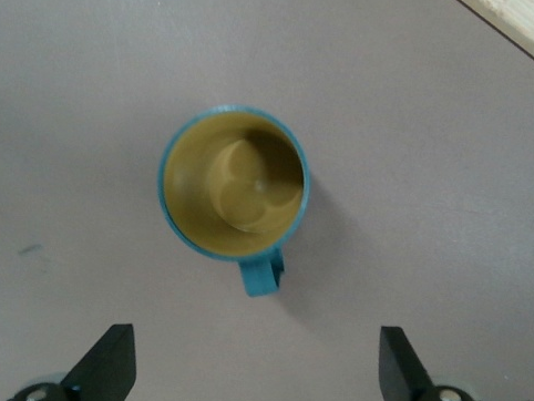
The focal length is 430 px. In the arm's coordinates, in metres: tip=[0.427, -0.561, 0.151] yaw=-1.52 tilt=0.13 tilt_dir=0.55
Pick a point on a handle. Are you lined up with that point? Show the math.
Handle: at (262, 273)
Spot straight below the gripper: (284, 278)
Offset right in the image ~ -0.007 m
Offset up in the image ~ 0.016 m
Image right, in the arm's axes = (cos(yaw), sin(yaw)) = (cos(-1.52), sin(-1.52)) = (0.051, -0.999)
Image up, in the arm's axes = (-sin(yaw), cos(yaw)) = (0.999, 0.051)
Move = offset right * image right + offset up * image up = -0.007 * (0.051, -0.999) + 0.016 * (0.999, 0.051) = (0.016, 0.008) m
New position = tip + move = (0.427, -0.561) + (0.016, 0.008) = (0.443, -0.553) m
Distance to move = sqrt(0.016**2 + 0.008**2) = 0.018 m
Lined up (within 0.02 m)? 0.018 < 0.02, so yes
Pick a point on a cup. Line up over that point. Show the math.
Cup: at (234, 173)
Spot straight below the gripper: (284, 278)
Offset right in the image ~ -0.036 m
Offset up in the image ~ 0.080 m
Image right, in the arm's axes = (cos(yaw), sin(yaw)) = (cos(-1.52), sin(-1.52)) = (0.051, -0.999)
Image up, in the arm's axes = (-sin(yaw), cos(yaw)) = (0.999, 0.051)
Move = offset right * image right + offset up * image up = -0.036 * (0.051, -0.999) + 0.080 * (0.999, 0.051) = (0.078, 0.040) m
New position = tip + move = (0.427, -0.561) + (0.078, 0.040) = (0.505, -0.521) m
Distance to move = sqrt(0.078**2 + 0.040**2) = 0.088 m
Lined up before moving (within 0.02 m)? 0.088 >= 0.02, so no
